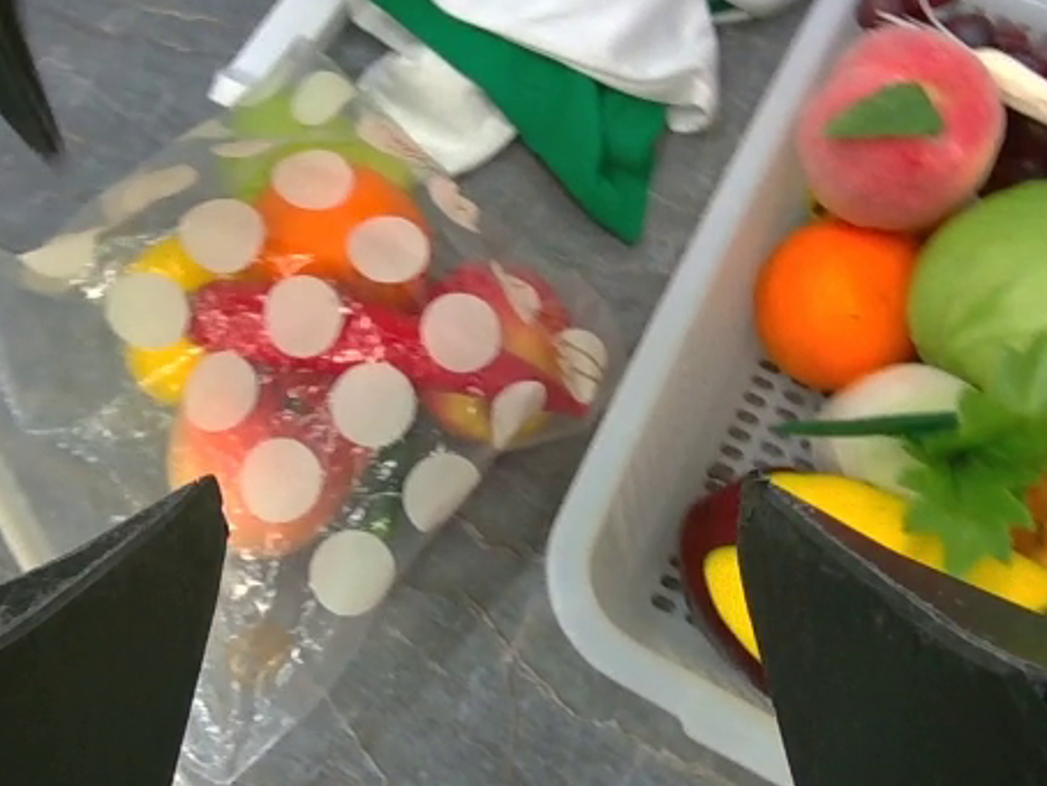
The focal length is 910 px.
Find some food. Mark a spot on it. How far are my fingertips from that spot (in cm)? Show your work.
Where the fingertips would meet: pixel (478, 503), depth ≈ 14.9 cm
Food: pixel (902, 125), depth ≈ 32.0 cm
Forward = object depth - fingertip depth = 32.0 - 14.9 = 17.1 cm
Right of the fingertips ≈ 14.9 cm
Down from the fingertips ≈ -11.0 cm
Total distance = √(forward² + right² + down²) = √(17.1² + 14.9² + (-11.0)²) = 25.2 cm
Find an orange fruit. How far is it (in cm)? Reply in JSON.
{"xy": [830, 294], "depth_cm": 36.4}
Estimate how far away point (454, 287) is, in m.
0.33
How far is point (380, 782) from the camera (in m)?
0.36
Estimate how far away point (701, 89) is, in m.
0.46
